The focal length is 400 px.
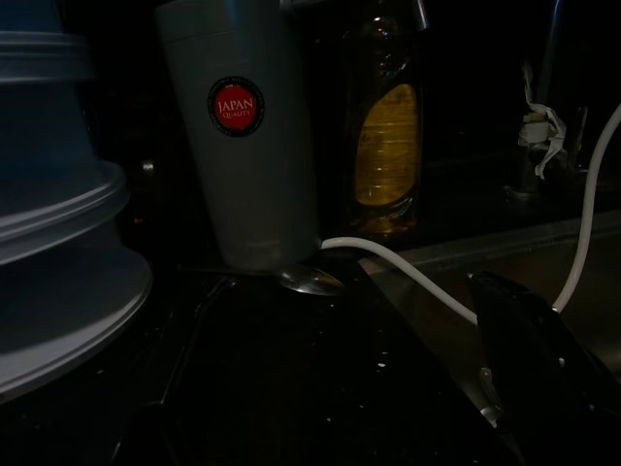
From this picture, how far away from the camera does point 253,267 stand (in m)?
0.382

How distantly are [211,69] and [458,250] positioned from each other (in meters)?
0.318

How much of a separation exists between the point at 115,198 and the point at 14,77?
3.96 inches

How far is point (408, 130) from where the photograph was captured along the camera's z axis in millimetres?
432

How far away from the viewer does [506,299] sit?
0.273ft

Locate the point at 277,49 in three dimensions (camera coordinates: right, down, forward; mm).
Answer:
(-30, -145, 311)

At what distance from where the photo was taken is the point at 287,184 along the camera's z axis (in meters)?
0.358

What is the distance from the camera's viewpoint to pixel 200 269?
1.308 ft

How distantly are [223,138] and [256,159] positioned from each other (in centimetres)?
3.2

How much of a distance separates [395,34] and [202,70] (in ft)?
0.632

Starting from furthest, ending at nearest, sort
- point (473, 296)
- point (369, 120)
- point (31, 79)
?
1. point (369, 120)
2. point (31, 79)
3. point (473, 296)

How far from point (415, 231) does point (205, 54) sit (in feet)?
0.948

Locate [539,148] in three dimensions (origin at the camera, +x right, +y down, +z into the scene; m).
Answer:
(0.264, -0.100, 0.464)

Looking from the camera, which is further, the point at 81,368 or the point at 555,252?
the point at 555,252

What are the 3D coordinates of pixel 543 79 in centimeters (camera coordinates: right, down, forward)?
(26.2, -17.6, 45.1)

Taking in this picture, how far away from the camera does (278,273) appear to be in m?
0.372

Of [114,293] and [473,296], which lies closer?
[473,296]

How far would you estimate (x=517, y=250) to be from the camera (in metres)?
0.456

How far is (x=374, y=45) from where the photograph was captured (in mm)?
382

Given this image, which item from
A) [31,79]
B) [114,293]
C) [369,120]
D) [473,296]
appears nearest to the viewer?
[473,296]

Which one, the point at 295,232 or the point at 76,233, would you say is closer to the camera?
the point at 76,233

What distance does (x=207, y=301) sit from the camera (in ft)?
1.143

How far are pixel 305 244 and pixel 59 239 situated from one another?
0.209 meters
